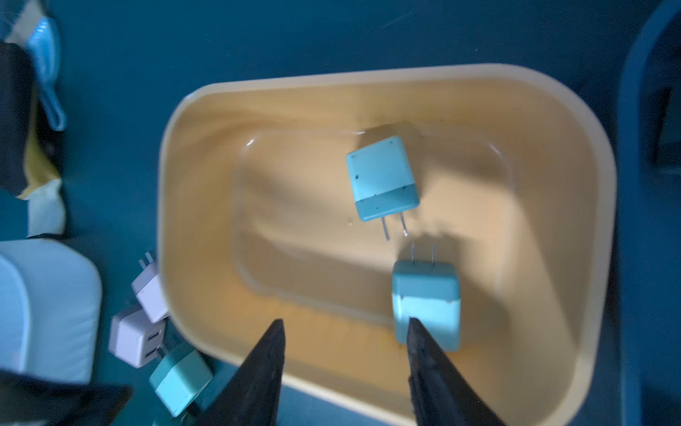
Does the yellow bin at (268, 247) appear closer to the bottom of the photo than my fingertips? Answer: no
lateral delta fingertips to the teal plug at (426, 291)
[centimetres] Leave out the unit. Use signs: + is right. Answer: 5
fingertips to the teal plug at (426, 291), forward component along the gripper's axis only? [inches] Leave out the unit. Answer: 2
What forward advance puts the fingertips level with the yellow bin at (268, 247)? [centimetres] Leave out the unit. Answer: 11
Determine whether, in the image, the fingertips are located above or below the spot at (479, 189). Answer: below
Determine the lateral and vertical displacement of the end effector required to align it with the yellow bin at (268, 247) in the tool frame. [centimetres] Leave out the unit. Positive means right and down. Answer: -7, 4
